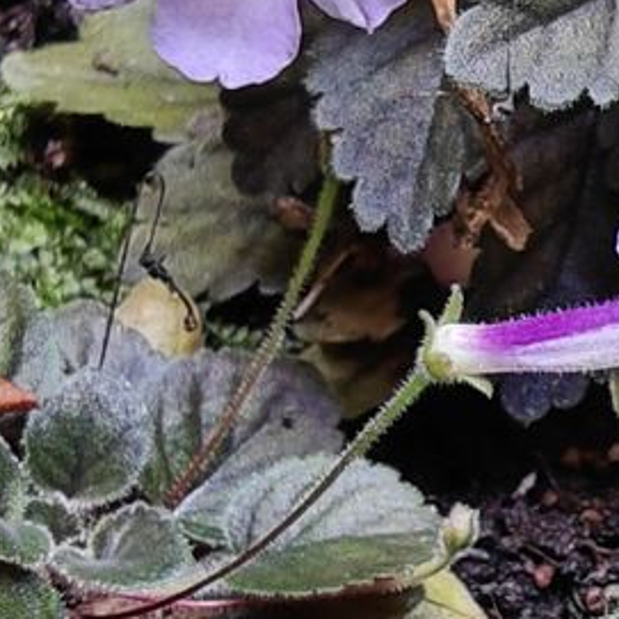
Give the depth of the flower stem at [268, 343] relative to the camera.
24.9 cm

